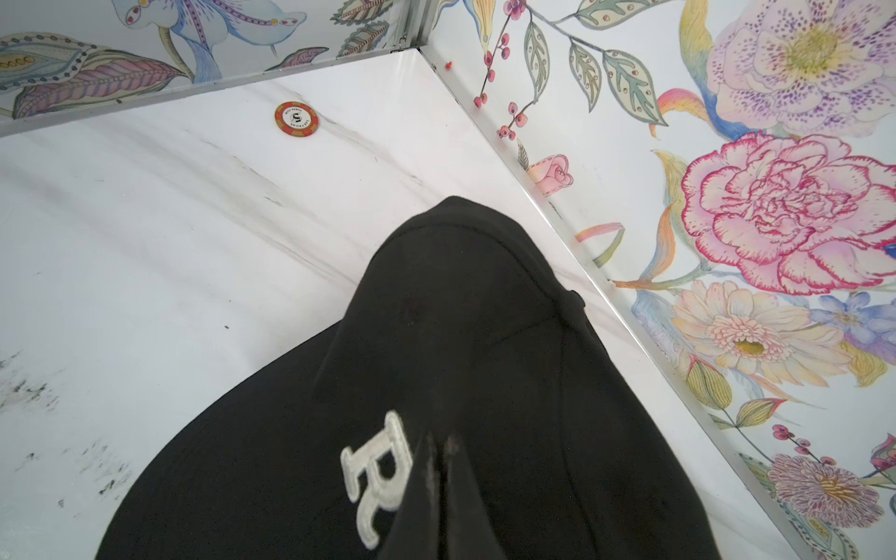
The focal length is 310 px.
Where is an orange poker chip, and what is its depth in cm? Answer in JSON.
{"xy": [297, 119], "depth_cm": 31.5}
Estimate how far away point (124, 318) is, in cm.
21.6
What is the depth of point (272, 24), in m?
0.348
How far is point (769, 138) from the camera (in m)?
0.258
